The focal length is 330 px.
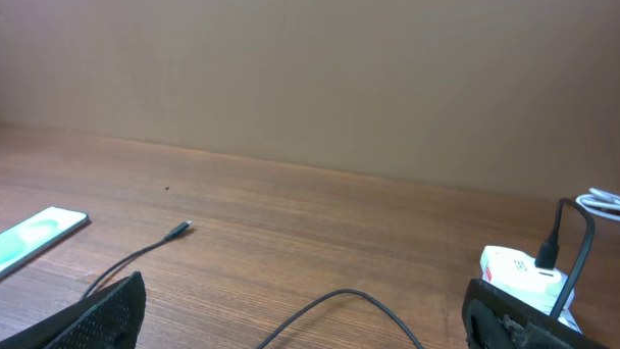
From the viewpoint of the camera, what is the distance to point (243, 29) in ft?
1.89

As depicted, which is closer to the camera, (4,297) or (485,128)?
(4,297)

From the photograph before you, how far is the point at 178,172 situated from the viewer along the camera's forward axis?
59.4 cm

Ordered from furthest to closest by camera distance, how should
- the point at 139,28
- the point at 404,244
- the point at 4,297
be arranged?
the point at 139,28 → the point at 404,244 → the point at 4,297

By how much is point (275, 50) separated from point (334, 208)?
0.970 ft

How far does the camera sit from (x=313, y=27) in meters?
0.55

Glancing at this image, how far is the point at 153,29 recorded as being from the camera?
0.62 meters

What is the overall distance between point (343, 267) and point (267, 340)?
0.417ft

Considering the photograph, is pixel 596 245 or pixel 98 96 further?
pixel 98 96

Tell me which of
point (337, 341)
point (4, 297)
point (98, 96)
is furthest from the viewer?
point (98, 96)

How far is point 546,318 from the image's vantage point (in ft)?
0.23

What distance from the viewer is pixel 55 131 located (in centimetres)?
76.7

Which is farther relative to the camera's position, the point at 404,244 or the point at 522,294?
the point at 404,244

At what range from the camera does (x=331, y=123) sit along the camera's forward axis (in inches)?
23.95

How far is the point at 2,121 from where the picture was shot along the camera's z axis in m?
0.81

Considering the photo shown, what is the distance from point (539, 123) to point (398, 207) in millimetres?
261

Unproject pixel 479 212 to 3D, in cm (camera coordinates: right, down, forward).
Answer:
(26.5, 6.0, 51.8)

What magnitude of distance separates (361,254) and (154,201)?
319 mm

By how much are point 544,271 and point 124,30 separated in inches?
30.00

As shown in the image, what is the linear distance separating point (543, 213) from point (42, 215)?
2.407 ft

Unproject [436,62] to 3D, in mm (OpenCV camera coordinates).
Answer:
(201, -177, 523)

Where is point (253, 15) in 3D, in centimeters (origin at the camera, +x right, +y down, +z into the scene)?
(-9.8, -27.3, 56.4)

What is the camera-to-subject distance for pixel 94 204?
1.580ft
